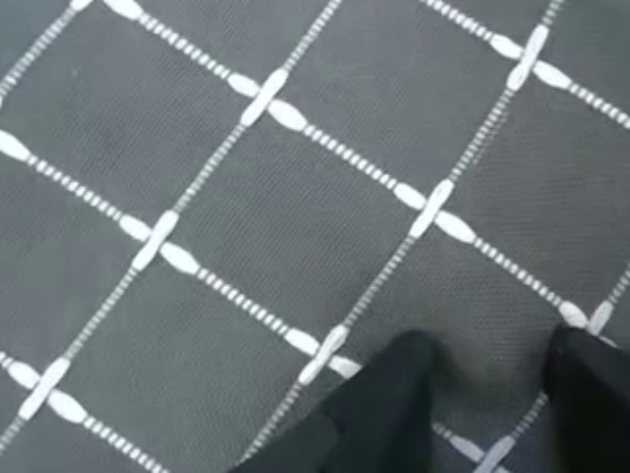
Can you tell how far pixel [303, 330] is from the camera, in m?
0.11 m
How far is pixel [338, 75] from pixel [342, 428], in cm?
7 cm
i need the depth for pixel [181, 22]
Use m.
0.12 m
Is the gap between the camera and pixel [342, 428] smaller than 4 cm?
no
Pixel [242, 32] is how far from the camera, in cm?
12 cm
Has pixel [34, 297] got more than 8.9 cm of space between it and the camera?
yes
